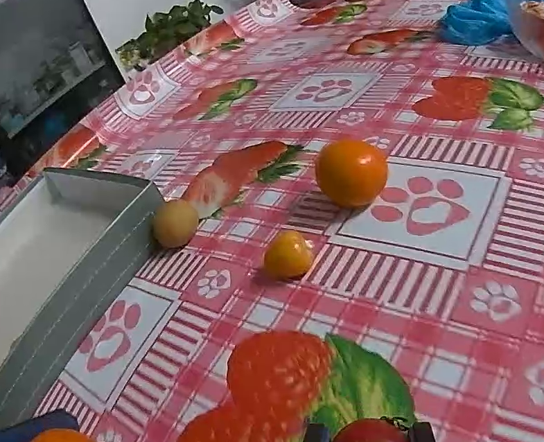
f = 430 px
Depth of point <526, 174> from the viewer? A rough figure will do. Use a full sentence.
The camera is separated from point <526, 174> by 19 cm.
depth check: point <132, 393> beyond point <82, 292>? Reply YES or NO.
NO.
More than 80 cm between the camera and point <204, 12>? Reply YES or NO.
YES.
